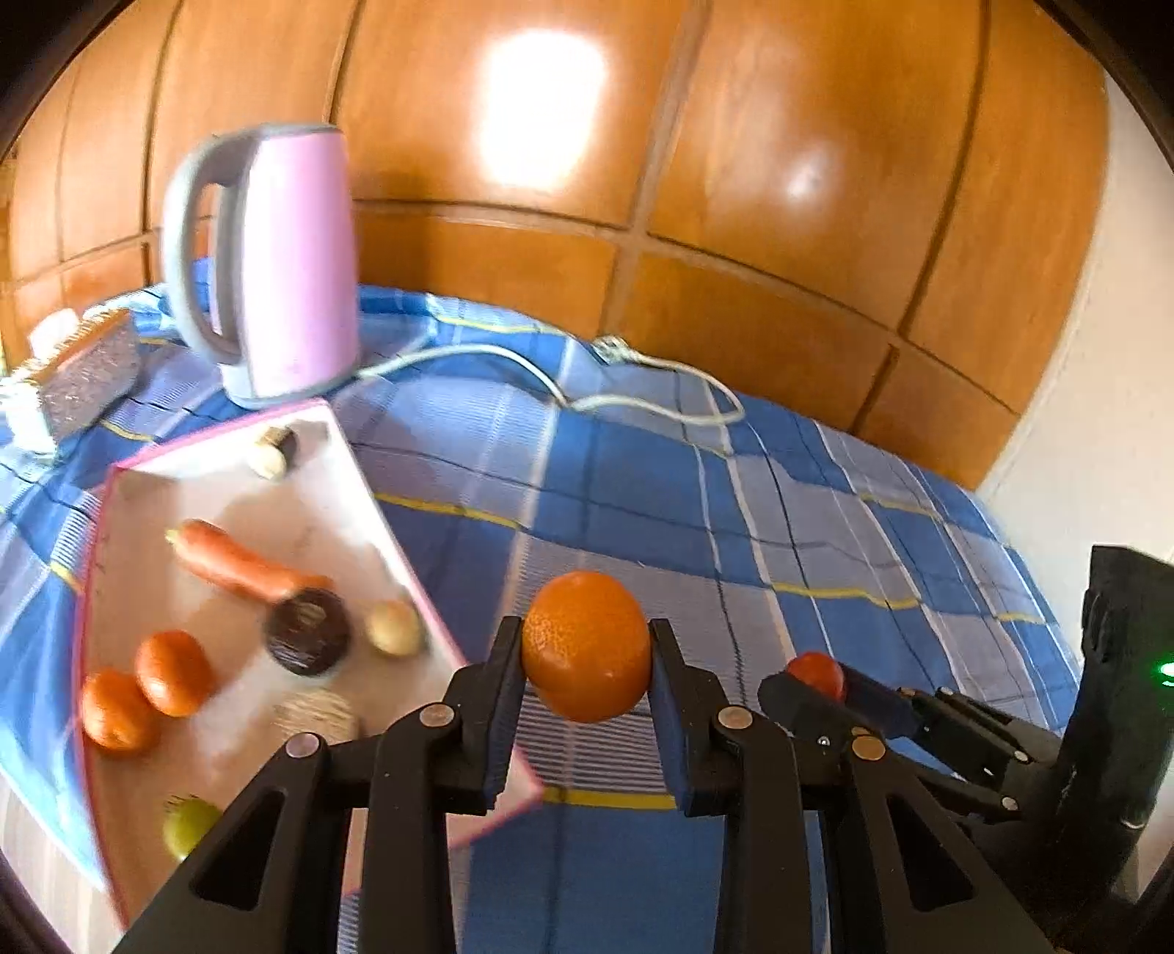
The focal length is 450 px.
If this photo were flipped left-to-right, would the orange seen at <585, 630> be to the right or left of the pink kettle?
left
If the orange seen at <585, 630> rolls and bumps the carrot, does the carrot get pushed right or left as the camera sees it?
left
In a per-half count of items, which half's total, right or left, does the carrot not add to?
right
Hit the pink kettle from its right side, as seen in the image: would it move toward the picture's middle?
no
